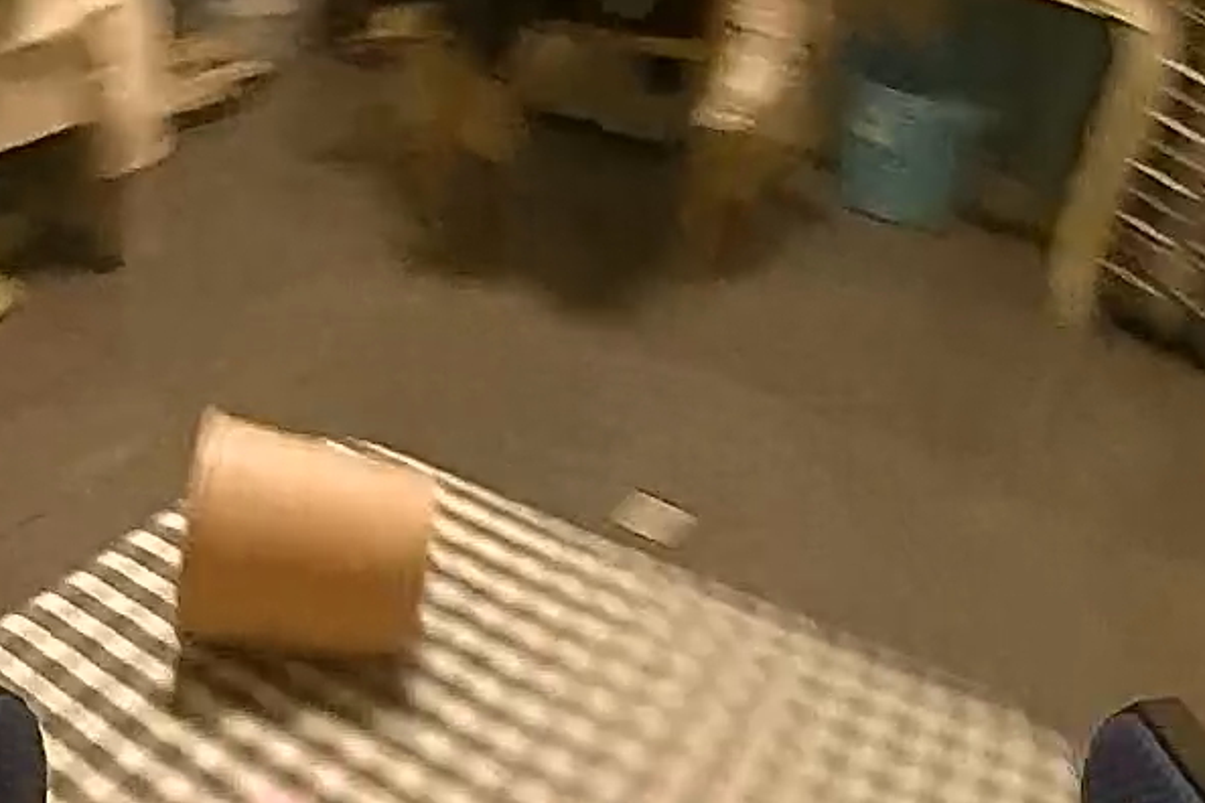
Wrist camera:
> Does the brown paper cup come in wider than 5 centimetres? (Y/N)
Y
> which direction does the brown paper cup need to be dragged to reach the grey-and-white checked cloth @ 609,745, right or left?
right
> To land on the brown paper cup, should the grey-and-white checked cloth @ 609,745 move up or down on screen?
up
